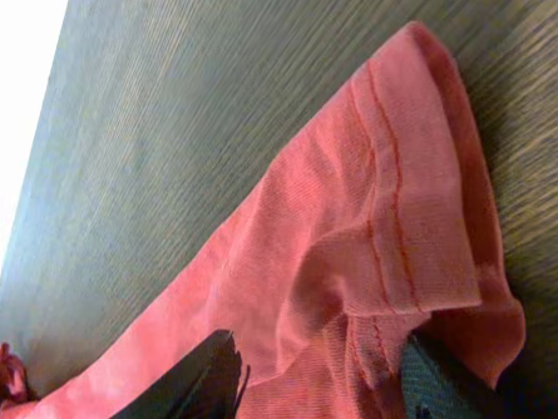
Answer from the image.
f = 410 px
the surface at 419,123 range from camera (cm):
8.4
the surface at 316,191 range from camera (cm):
10.9
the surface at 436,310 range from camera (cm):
8.4
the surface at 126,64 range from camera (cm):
22.6
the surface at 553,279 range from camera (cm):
7.5
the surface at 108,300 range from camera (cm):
26.2
